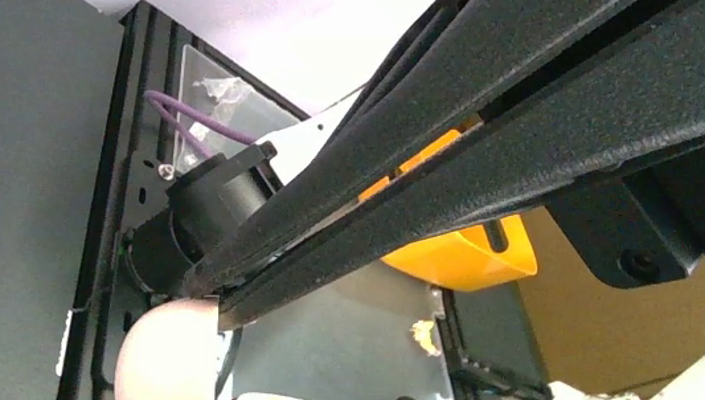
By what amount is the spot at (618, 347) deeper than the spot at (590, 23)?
287.6 centimetres farther.
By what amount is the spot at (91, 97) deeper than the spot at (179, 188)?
11.3 centimetres farther.
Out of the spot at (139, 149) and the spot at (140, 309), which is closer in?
The spot at (140, 309) is nearer.
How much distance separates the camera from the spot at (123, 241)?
Close to 42.2 centimetres.
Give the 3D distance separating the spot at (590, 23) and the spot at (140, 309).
Approximately 40.0 centimetres.
